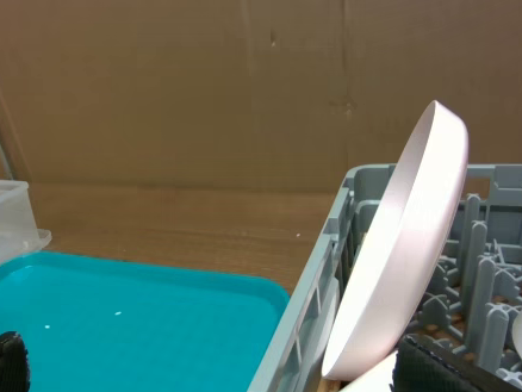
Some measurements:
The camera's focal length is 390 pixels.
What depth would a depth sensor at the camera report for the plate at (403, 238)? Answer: Its depth is about 16.8cm.
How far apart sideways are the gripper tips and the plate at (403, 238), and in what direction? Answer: Probably 8.4cm to the right.
